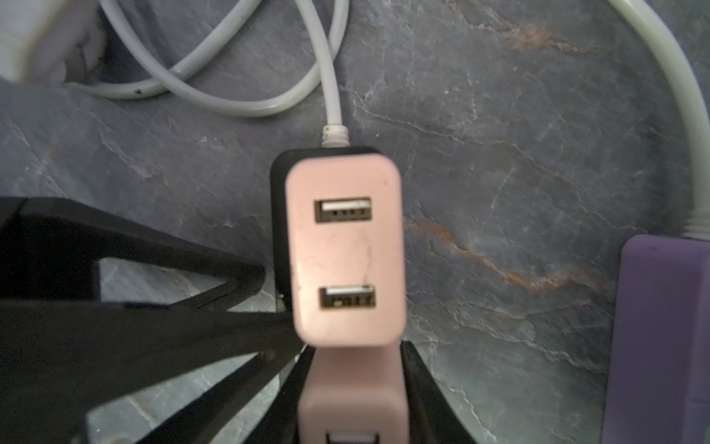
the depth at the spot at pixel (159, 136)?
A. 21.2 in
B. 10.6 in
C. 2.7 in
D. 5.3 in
D. 5.3 in
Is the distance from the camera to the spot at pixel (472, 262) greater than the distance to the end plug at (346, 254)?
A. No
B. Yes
B. Yes
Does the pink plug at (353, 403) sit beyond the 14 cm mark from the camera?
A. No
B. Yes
A. No
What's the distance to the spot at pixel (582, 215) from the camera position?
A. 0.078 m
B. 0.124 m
B. 0.124 m
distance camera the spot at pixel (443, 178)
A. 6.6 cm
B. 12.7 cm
B. 12.7 cm
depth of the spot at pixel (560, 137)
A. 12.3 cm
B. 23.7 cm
A. 12.3 cm
